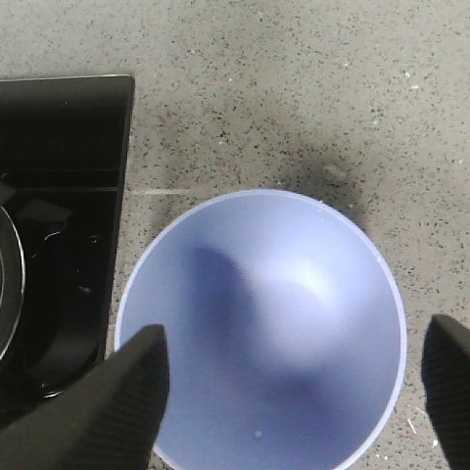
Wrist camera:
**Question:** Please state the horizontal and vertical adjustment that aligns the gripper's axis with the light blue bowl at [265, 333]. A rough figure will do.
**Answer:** left 2 centimetres, down 10 centimetres

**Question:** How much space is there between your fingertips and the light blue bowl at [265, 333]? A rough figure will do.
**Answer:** 19 centimetres

